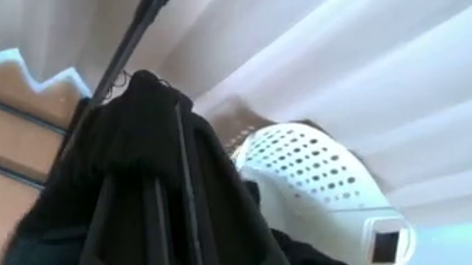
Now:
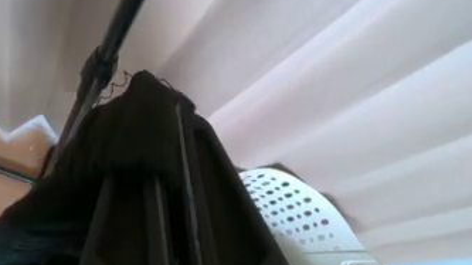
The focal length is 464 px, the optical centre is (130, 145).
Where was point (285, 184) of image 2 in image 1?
[313, 142]
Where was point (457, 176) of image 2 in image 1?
out of view
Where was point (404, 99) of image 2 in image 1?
[448, 43]
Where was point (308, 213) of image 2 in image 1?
[334, 171]
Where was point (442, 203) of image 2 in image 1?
out of view
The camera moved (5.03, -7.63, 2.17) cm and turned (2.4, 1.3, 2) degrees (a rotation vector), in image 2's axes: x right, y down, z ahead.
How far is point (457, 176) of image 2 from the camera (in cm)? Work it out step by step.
Match in image 1: out of view, so can't triangulate
Depth ≈ 85.6 cm
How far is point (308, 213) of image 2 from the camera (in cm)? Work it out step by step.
Match in image 1: (334, 171)
Lens distortion: small
Corrected for the turn = (334, 171) rotated by (-2.4, -1.3, -2) degrees = (323, 183)
Parallax in y = 183 - 213 = -30 px
Pixels from centre = 183 - 145 = 38 px
Depth = (focal length · move down - pixels from centre · move ahead) / parallax = (464 · (-7.63) - 38 · 2.17) / (-30) = (-3540.32 - 82.46) / (-30) = -3622.78 / (-30) = 120.8 cm
